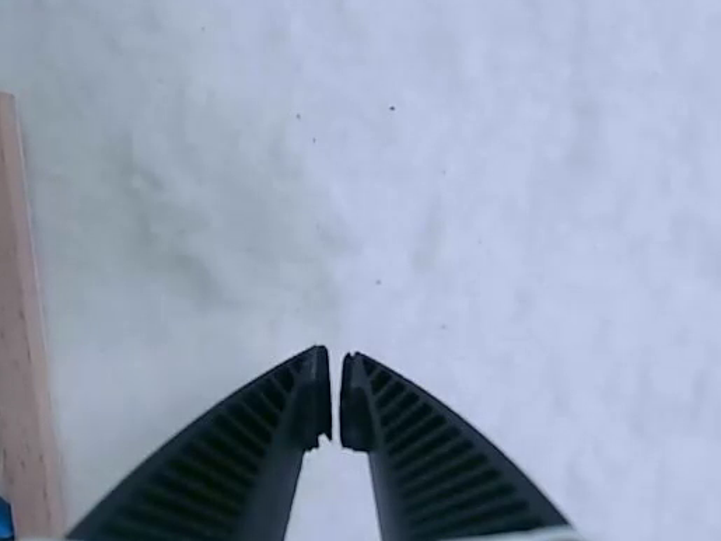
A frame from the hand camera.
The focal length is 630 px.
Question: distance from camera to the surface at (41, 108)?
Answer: Around 14.7 cm.

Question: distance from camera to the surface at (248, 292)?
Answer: Around 15.5 cm.

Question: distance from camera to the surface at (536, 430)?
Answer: Around 16.3 cm.

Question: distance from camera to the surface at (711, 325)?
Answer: Around 15.8 cm.

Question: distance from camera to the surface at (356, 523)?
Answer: Around 16.6 cm.

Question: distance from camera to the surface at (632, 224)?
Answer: Around 15.3 cm.

